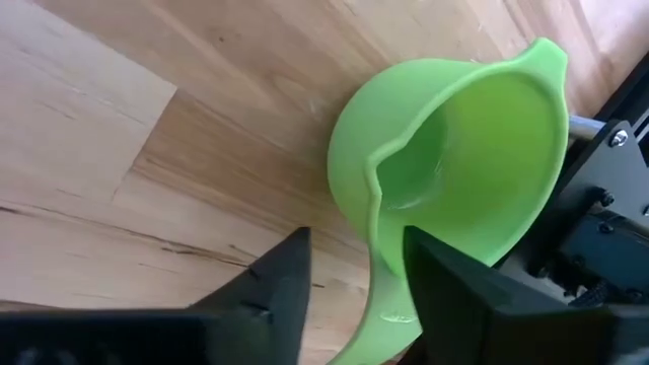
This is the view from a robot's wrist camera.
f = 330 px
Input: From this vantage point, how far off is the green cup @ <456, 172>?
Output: approximately 0.152m
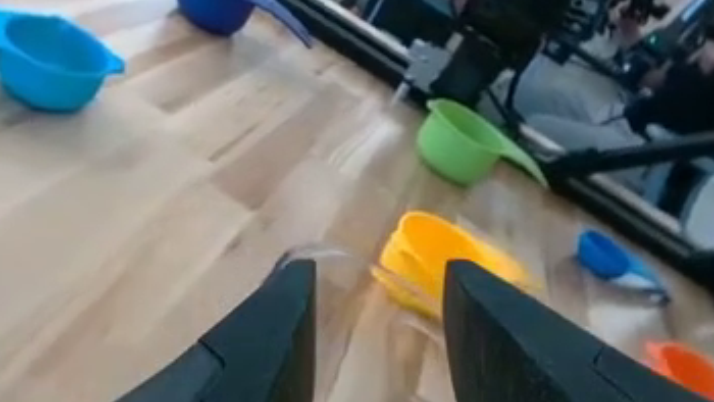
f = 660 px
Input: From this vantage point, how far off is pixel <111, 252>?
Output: approximately 0.327m
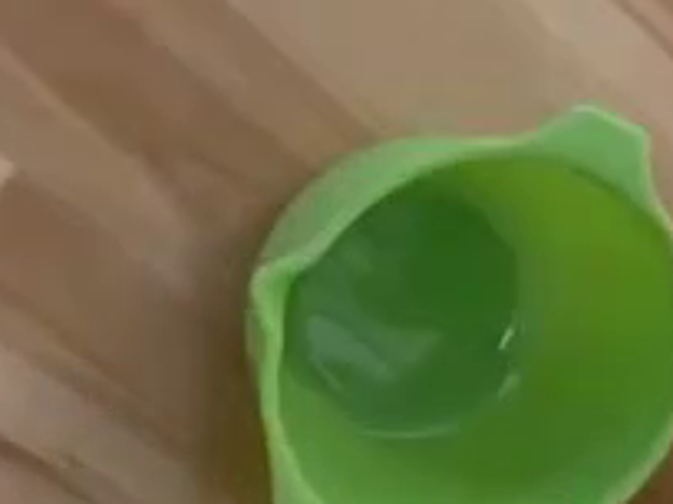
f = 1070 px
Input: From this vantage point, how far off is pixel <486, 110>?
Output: approximately 0.237m
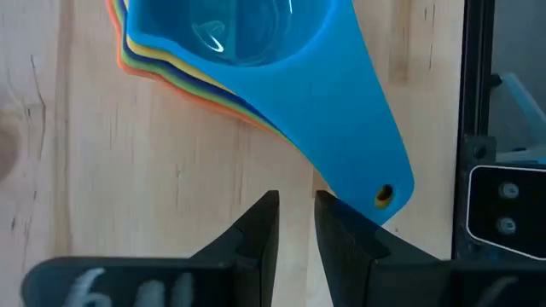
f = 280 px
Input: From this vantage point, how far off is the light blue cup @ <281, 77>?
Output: approximately 0.083m
